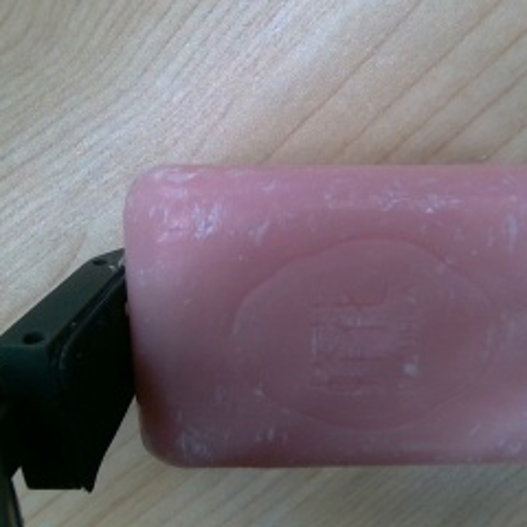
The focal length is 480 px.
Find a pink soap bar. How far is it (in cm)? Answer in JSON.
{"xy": [359, 297], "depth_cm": 6.6}
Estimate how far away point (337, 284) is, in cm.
6.5
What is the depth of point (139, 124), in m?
0.10
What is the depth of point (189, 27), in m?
0.09
